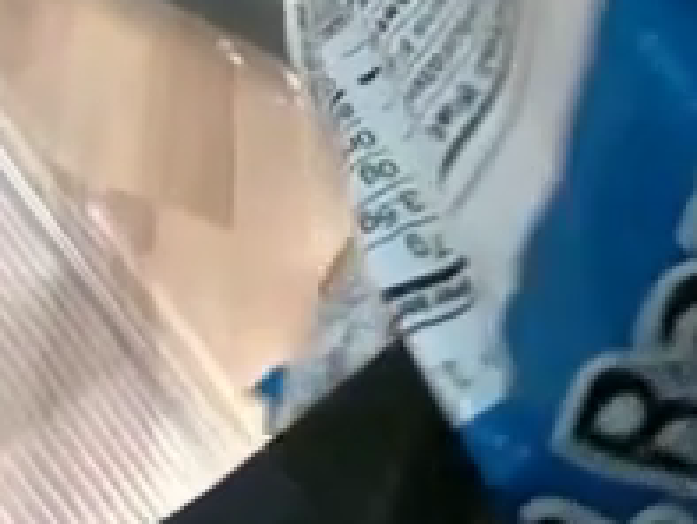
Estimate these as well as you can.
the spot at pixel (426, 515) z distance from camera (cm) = 7.8
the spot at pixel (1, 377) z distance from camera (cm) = 22.4
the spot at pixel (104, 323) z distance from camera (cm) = 24.5
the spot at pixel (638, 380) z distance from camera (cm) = 7.2
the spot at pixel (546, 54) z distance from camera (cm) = 7.2
